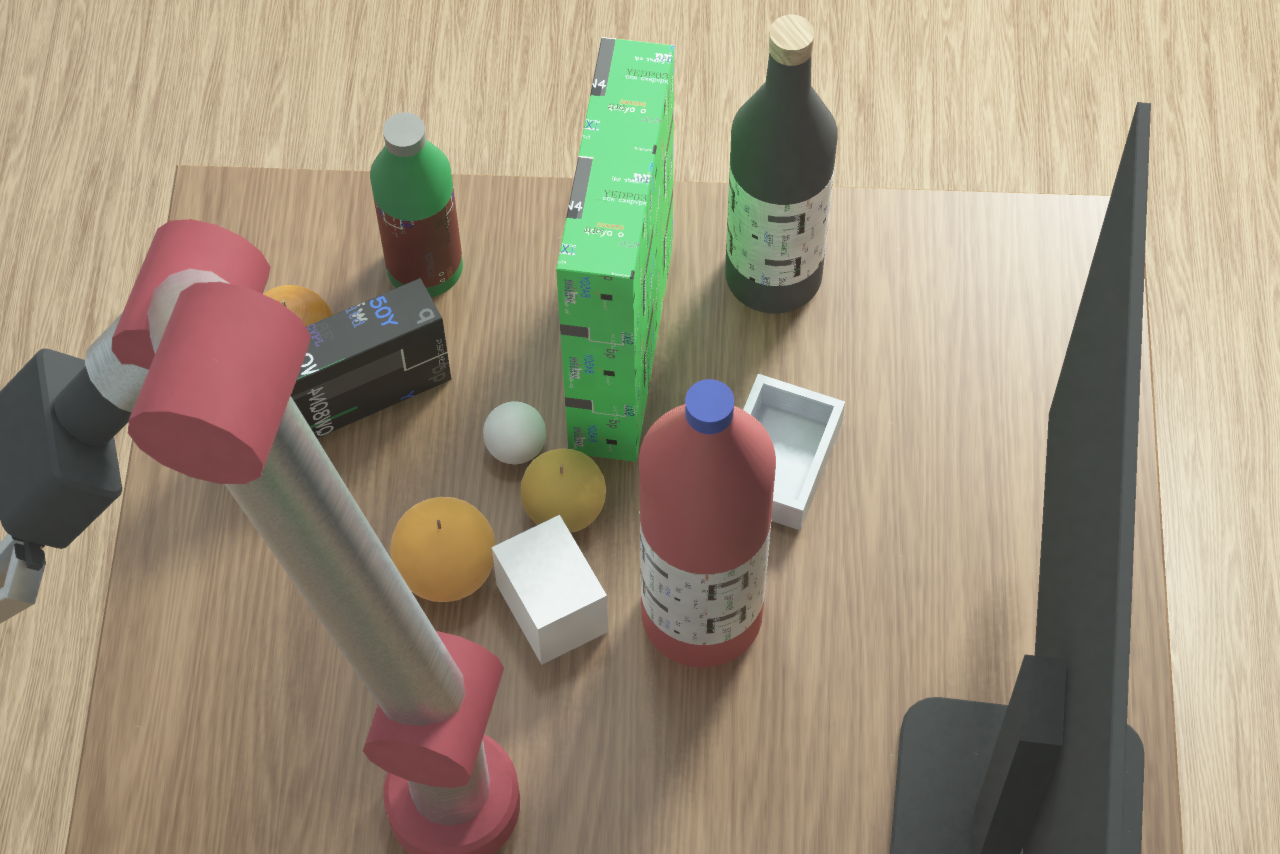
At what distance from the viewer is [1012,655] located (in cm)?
177.6

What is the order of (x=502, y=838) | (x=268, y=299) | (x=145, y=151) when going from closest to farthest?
(x=268, y=299), (x=502, y=838), (x=145, y=151)

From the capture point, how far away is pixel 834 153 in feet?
5.811

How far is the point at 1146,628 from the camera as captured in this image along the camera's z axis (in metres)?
1.785

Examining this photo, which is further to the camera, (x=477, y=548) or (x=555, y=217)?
(x=555, y=217)

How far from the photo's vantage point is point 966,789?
171.7 cm

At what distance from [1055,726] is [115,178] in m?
1.671

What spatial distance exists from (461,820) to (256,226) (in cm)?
54.0

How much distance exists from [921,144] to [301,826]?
138.5 centimetres

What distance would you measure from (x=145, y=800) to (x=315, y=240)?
0.472 m

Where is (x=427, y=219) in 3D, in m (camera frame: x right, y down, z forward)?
(-0.157, -0.153, 1.831)

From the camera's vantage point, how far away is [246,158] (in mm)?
2833

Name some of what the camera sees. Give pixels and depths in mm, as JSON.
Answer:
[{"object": "box", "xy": [617, 247], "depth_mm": 1639}]

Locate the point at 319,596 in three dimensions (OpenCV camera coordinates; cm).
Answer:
(-17.9, 9.5, 138.4)

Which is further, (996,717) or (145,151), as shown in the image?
(145,151)

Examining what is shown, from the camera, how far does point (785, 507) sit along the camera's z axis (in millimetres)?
1802

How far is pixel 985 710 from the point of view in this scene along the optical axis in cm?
174.5

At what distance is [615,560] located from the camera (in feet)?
5.952
